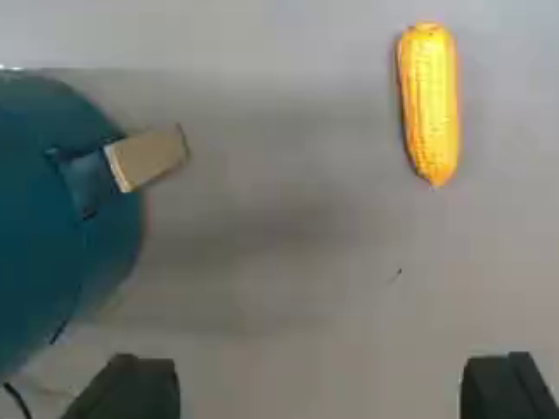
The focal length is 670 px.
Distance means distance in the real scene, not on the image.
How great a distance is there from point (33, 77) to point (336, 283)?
1.038 ft

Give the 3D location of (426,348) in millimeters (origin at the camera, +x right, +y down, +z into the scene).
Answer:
(138, 129, 623)

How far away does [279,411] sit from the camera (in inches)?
25.87

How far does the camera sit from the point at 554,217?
1.890ft

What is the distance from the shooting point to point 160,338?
2.145ft

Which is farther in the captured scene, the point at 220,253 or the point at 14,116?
the point at 220,253

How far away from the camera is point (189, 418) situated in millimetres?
670

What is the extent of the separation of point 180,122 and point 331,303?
0.213m

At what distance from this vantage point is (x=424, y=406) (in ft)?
2.090

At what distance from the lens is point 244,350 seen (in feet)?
2.118

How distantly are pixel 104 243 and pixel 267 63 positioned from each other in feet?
0.651

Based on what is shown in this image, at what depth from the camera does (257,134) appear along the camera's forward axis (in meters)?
0.593

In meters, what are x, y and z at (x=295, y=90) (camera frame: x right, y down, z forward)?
(0.014, -0.103, 0.579)

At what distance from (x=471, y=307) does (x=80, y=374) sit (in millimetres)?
374

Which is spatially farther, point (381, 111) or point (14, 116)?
point (381, 111)

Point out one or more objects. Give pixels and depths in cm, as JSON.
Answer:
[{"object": "tan-tipped handle", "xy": [142, 154], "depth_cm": 52.0}, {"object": "corn", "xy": [428, 101], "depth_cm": 52.5}]

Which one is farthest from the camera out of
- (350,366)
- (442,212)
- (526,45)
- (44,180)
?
(350,366)

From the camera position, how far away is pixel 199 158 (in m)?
0.605
